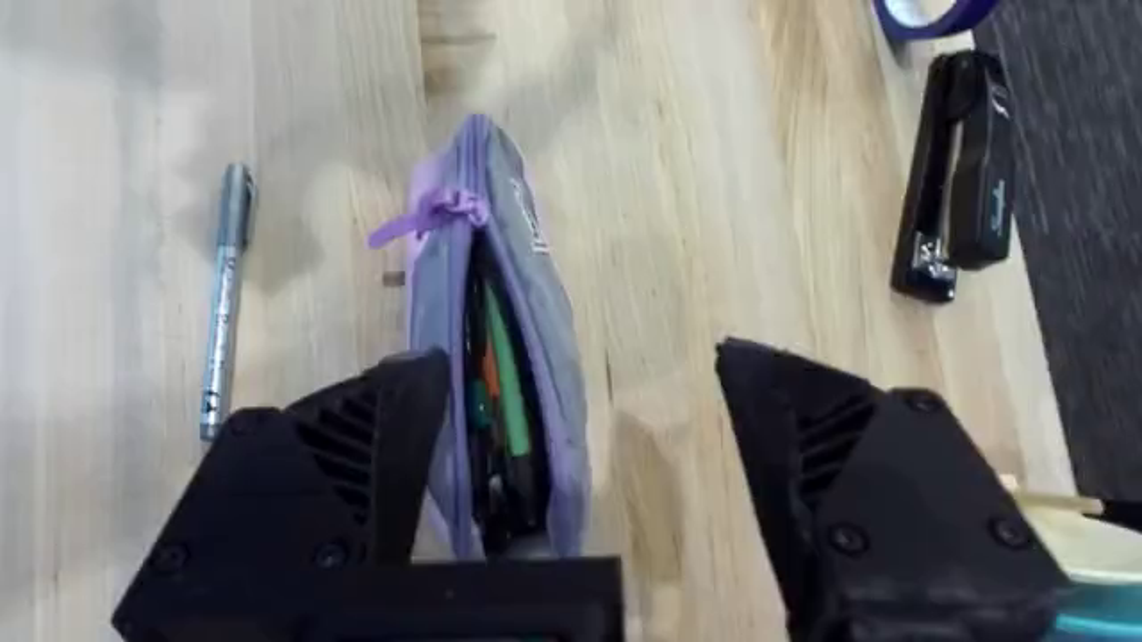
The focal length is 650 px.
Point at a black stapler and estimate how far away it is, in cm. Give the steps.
Location: (957, 170)
Edges: (943, 301), (984, 53)
Apparent size = sqrt((984 - 943)^2 + (301 - 53)^2) = 251 px
True size ≈ 17.1 cm
Distance from the camera = focal length * true size / apparent size = 650 * 17.1 / 251 = 44.3 cm
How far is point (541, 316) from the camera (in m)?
0.282
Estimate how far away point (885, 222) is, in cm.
44.1
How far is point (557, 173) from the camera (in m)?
0.392
